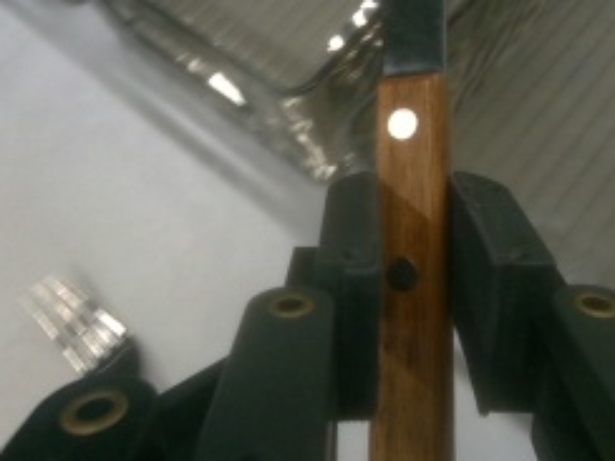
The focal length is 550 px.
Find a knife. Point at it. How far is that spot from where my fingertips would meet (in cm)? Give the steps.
Where the fingertips would meet: at (408, 211), depth ≈ 11.2 cm
Knife: at (412, 167), depth ≈ 8.5 cm
Forward = object depth - fingertip depth = 8.5 - 11.2 = -2.7 cm
Right of the fingertips ≈ -0.2 cm
Down from the fingertips ≈ -0.8 cm
Distance = √(forward² + right² + down²) = √((-2.7)² + (-0.2)² + (-0.8)²) = 2.8 cm
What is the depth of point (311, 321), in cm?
6.4
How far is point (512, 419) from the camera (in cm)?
20.1
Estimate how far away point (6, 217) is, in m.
0.250
